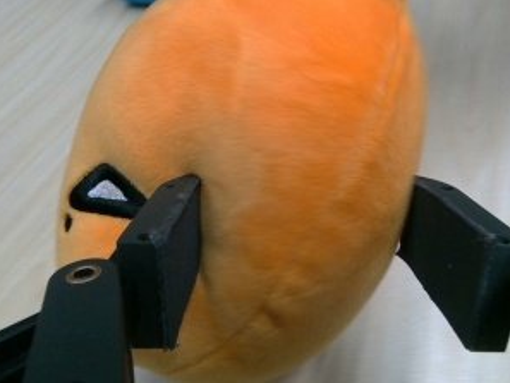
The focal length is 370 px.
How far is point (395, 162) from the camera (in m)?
0.085
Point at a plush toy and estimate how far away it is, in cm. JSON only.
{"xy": [256, 95], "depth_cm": 8.1}
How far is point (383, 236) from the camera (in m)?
0.087
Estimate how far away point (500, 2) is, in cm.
27.8
